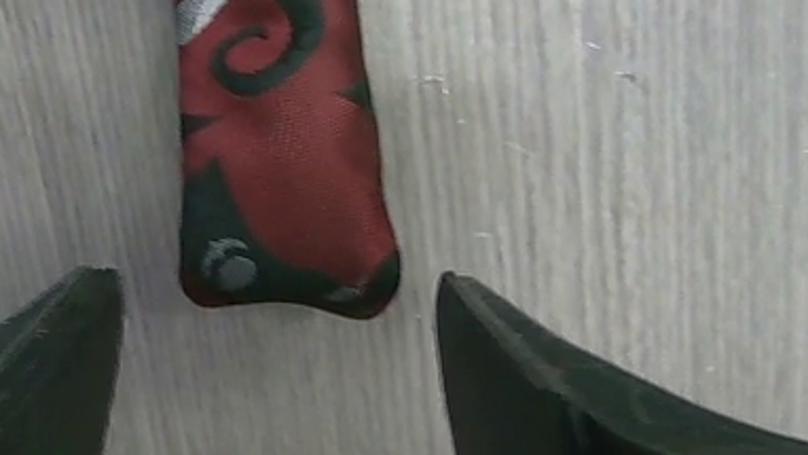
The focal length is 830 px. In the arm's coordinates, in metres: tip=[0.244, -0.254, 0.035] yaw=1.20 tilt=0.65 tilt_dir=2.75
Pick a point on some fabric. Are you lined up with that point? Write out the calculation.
Fabric: at (286, 223)
Where the gripper would land if lowered vertically: (277, 292)
Gap right in the image ≈ 0.002 m
Gap up in the image ≈ 0.018 m
Image right, in the arm's axes = (cos(yaw), sin(yaw)) = (cos(1.20), sin(1.20)) = (0.362, 0.932)
Image up, in the arm's axes = (-sin(yaw), cos(yaw)) = (-0.932, 0.362)
Move = gap right × image right + gap up × image up = 0.002 × (0.362, 0.932) + 0.018 × (-0.932, 0.362) = (-0.016, 0.008) m
Target = tip + move = (0.244, -0.254) + (-0.016, 0.008) = (0.228, -0.246) m
Distance to move = √((-0.016)² + 0.008²) = 0.018 m
Lined up (within 0.02 m)? 0.018 < 0.02, so yes
